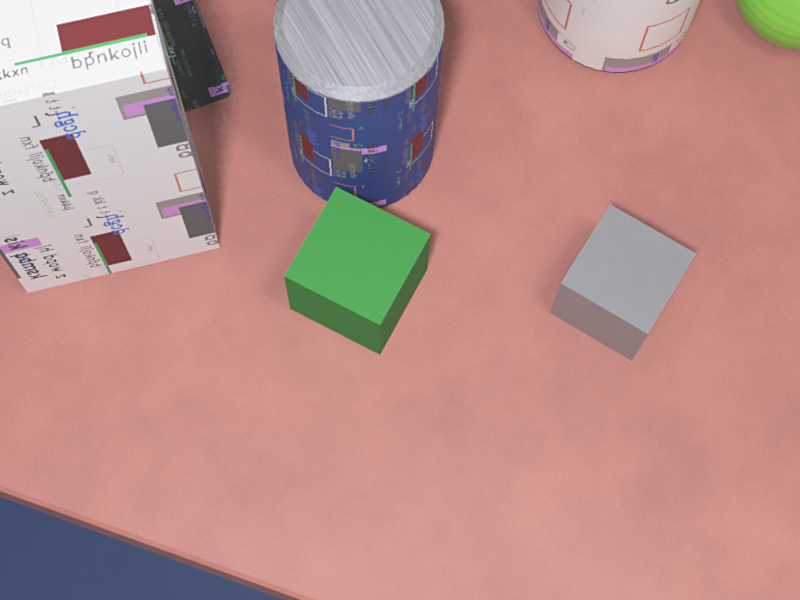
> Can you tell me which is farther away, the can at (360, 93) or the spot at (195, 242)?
the spot at (195, 242)
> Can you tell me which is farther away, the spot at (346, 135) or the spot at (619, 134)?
the spot at (619, 134)
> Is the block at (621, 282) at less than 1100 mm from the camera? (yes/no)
yes
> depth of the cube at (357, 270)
626 mm
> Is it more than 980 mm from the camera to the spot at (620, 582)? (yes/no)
no
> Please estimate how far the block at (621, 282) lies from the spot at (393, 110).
125 mm
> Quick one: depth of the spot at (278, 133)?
694 mm
